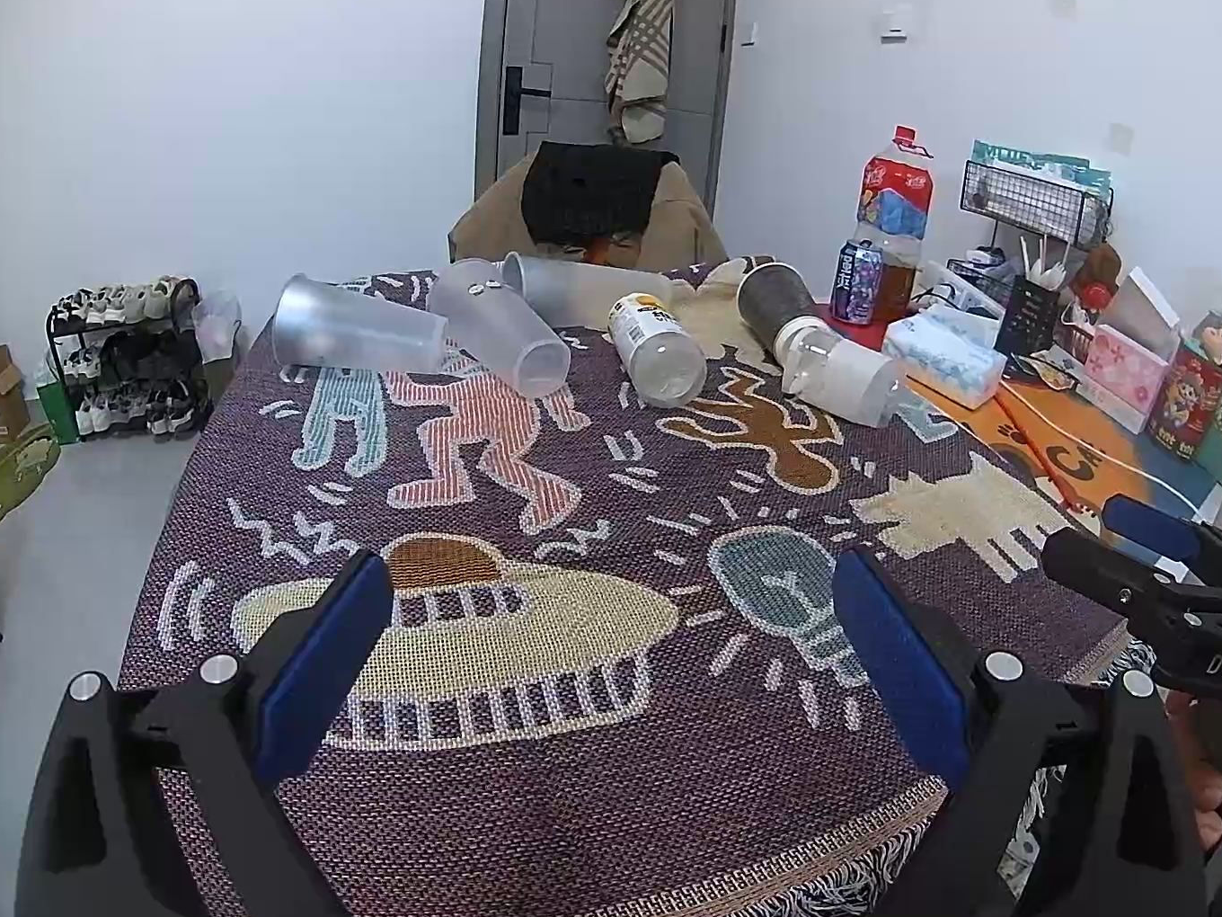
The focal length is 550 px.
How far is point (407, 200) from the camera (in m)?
1.672
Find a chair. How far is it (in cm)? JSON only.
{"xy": [593, 209], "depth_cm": 111.2}
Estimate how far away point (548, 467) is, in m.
0.379
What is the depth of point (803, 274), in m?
1.562
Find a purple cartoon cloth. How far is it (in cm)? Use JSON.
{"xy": [611, 523], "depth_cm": 33.2}
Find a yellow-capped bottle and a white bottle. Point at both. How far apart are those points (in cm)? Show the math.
Yellow-capped bottle: at (656, 352), depth ≈ 44.6 cm
White bottle: at (845, 375), depth ≈ 44.5 cm
Offset across the image ≈ 16.5 cm
Depth offset = 44.6 - 44.5 = 0.1 cm
Straight-line distance = √(offset across the image² + depth offset²) = √(16.5² + 0.1²) = 16.5 cm
